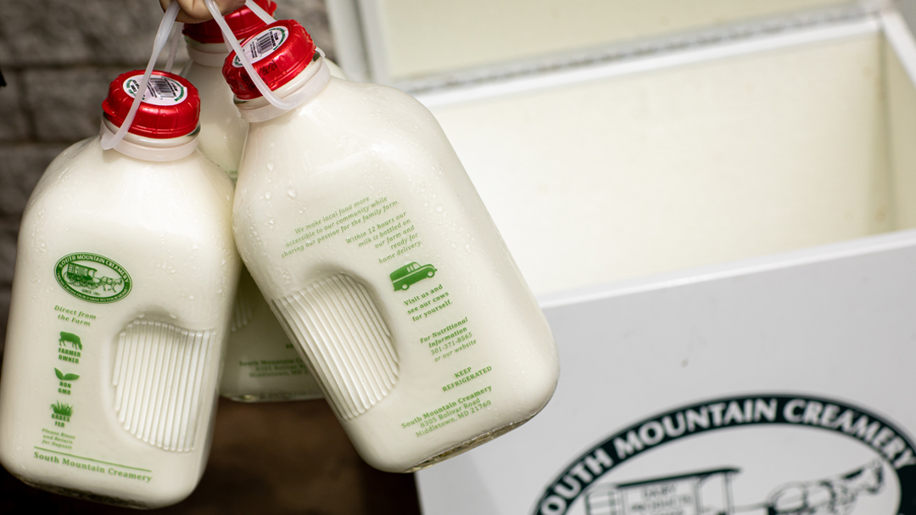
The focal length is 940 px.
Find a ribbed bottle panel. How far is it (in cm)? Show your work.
Pixel: (343, 342)
Endpoints: (313, 283), (374, 404)
Apparent size = √((374 - 313)² + (404 - 283)²) = 136 px
Real size ≈ 7.5 cm
Depth = focal length · real size / apparent size = 940 · 7.5 / 136 = 51.8 cm
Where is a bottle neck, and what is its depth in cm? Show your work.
Pixel: (152, 145)
Endpoints: (102, 137), (194, 149)
Apparent size = √((194 - 102)² + (149 - 137)²) = 93 px
Real size ≈ 4.8 cm
Depth = focal length · real size / apparent size = 940 · 4.8 / 93 = 48.5 cm
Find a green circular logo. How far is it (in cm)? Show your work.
Pixel: (92, 277)
Endpoints: (54, 267), (131, 287)
Apparent size = √((131 - 54)² + (287 - 267)²) = 80 px
Real size ≈ 4.1 cm
Depth = focal length · real size / apparent size = 940 · 4.1 / 80 = 48.2 cm
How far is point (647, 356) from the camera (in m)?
0.69
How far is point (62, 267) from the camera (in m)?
0.49
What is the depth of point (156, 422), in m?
0.53
